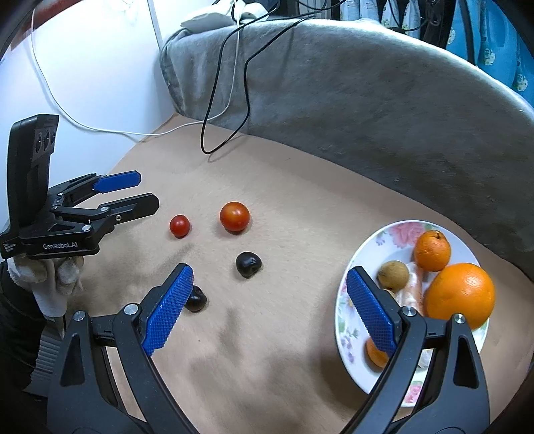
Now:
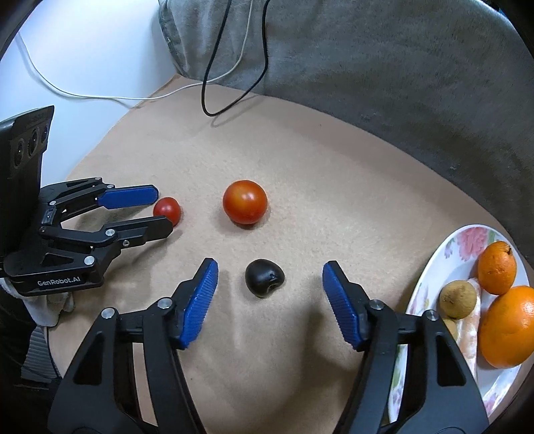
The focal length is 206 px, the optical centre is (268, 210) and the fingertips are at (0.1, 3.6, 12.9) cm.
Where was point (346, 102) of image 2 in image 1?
[308, 139]
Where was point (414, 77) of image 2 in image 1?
[355, 116]
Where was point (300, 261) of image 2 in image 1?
[272, 253]
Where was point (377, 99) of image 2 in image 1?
[330, 135]
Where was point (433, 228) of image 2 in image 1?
[375, 226]
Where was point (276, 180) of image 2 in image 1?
[256, 201]
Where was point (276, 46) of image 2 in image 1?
[255, 96]
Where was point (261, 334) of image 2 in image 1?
[247, 302]
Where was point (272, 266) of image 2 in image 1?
[253, 256]
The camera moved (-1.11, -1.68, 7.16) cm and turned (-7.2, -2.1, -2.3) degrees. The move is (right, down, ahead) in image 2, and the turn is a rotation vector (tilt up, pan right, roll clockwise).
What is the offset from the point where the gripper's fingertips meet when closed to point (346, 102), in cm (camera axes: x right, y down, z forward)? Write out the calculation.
In image 1: (308, 139)
Lens distortion: too large to triangulate
Estimated depth ≈ 18.3 cm
Right of the camera ≈ 8.2 cm
Down from the camera ≈ -11.4 cm
From the fingertips = (right, down, depth) - fingertips = (8.2, -11.4, 18.3) - (0.1, 3.6, 12.9) = (8.1, -15.0, 5.4) cm
Between the fingers? no
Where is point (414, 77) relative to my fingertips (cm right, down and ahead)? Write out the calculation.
In image 1: (355, 116)
Lens distortion: too large to triangulate
Estimated depth ≈ 11.1 cm
Right of the camera ≈ 12.2 cm
Down from the camera ≈ -11.1 cm
From the fingertips = (right, down, depth) - fingertips = (12.2, -11.1, 11.1) - (0.1, 3.6, 12.9) = (12.1, -14.7, -1.8) cm
Between the fingers? no
